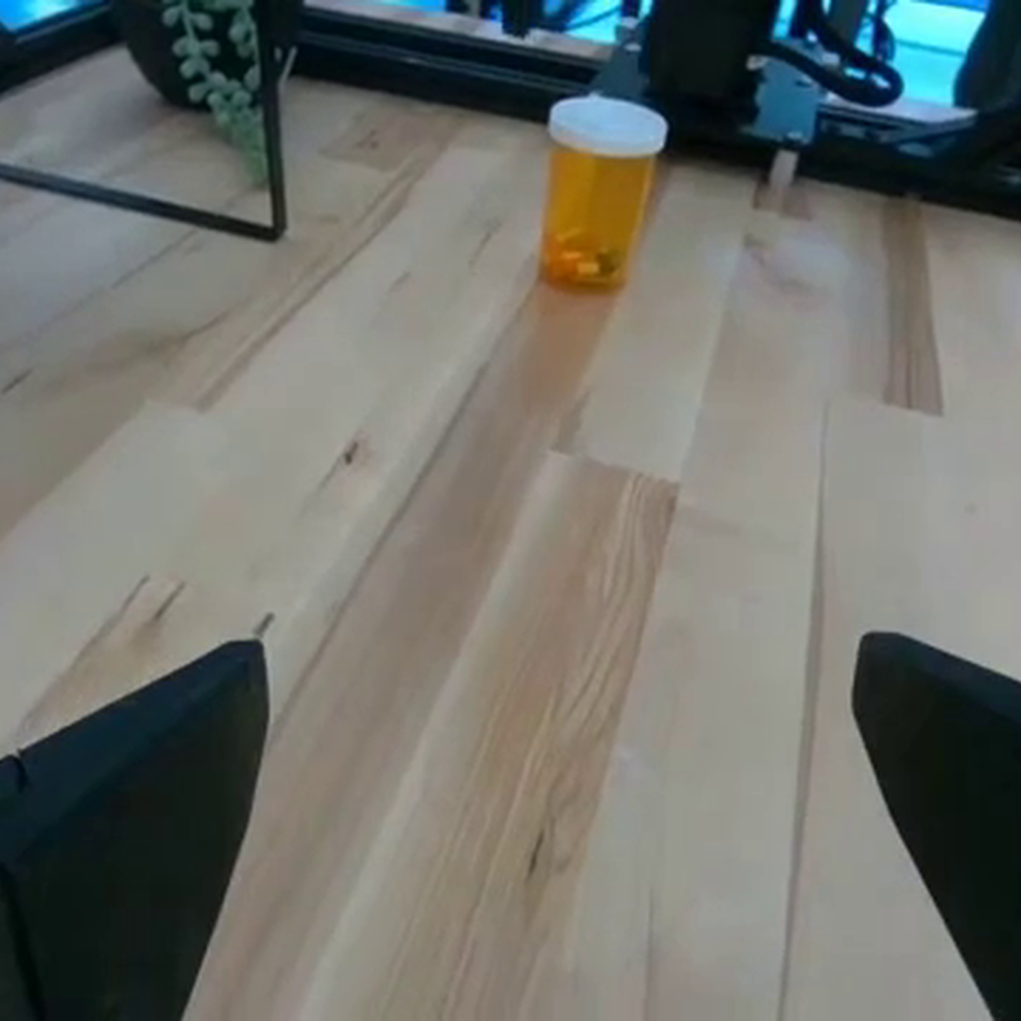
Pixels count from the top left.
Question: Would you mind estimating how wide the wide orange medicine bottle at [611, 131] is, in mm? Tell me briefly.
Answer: The true width of the wide orange medicine bottle at [611, 131] is 39 millimeters.

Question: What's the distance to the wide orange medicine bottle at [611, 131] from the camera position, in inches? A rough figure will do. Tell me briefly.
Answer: In camera coordinates, the wide orange medicine bottle at [611, 131] has a depth of 14 inches.

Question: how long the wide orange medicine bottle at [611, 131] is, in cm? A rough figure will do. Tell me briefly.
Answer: The overall length of the wide orange medicine bottle at [611, 131] works out to 7 centimeters.

